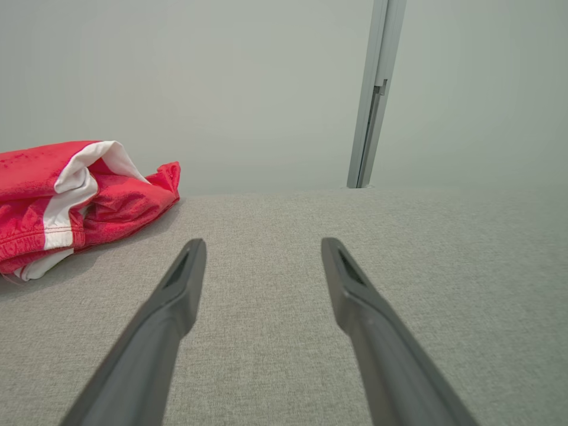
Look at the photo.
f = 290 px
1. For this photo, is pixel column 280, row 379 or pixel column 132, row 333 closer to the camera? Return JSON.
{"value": "pixel column 132, row 333"}
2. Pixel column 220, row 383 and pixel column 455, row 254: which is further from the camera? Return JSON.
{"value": "pixel column 455, row 254"}
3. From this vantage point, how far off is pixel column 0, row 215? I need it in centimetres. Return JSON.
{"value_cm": 23.0}
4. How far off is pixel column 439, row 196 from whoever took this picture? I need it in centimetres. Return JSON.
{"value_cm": 43.5}
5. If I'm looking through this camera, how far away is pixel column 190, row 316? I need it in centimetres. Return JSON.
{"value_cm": 8.1}
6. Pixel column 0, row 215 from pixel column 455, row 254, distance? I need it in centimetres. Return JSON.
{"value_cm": 42.1}
